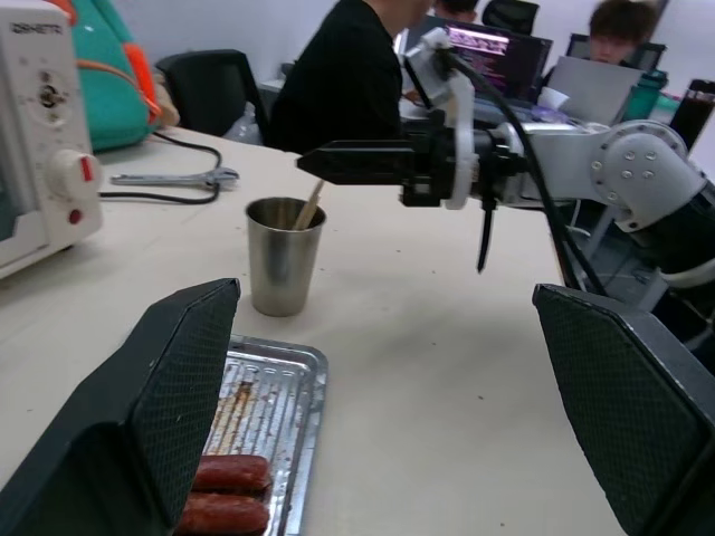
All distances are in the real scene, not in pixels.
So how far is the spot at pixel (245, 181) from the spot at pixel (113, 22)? The distance from the spot at pixel (245, 181) to the spot at pixel (113, 22) is 27.9cm.
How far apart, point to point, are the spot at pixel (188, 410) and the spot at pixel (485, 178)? The straight-line distance between the spot at pixel (188, 410) and the spot at pixel (485, 178) is 28.3cm.
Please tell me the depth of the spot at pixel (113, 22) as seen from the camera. As far as I can tell, the spot at pixel (113, 22) is 58.8cm from the camera.
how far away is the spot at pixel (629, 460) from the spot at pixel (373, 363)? The direct distance between the spot at pixel (373, 363) and the spot at pixel (629, 460) works out to 26.7cm.
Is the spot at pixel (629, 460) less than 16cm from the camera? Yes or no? yes
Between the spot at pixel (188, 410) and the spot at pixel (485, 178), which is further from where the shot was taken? In terms of distance to the camera, between the spot at pixel (485, 178) and the spot at pixel (188, 410) the larger belongs to the spot at pixel (485, 178).
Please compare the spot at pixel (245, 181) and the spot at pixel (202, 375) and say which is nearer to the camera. Between the spot at pixel (245, 181) and the spot at pixel (202, 375), the one that comes first in depth is the spot at pixel (202, 375).
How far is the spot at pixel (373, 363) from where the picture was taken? The spot at pixel (373, 363) has a depth from the camera of 33.1cm.
